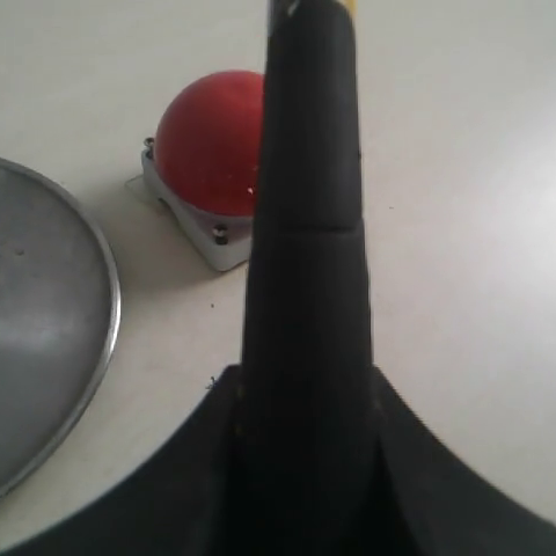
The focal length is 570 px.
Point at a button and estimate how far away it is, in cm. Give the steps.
Location: (210, 144)
Edges: (191, 243), (207, 76)
Size in the image = sqrt((207 - 191)**2 + (243 - 76)**2) = 168 px
True size ~ 8.7 cm
Distance = focal length * true size / size in the image = 570 * 8.7 / 168 = 29.5 cm
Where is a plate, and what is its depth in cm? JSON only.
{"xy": [12, 324], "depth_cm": 27.5}
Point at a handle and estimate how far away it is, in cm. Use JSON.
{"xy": [308, 231], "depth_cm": 8.6}
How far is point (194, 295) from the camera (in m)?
0.299
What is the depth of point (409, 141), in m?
0.390
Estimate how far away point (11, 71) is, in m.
0.378
